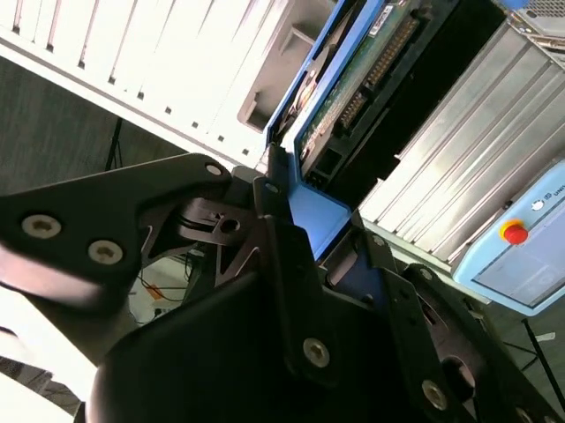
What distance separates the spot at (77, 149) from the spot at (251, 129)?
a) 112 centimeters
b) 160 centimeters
a
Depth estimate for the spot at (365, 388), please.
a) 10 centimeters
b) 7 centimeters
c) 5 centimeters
b
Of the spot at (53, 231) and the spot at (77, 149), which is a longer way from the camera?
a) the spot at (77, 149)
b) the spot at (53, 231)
a
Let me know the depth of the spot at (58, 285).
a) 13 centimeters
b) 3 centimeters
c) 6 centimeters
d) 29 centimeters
c
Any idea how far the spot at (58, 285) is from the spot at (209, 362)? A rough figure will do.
3 centimeters.
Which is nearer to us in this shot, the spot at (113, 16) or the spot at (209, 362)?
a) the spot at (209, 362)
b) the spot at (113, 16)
a
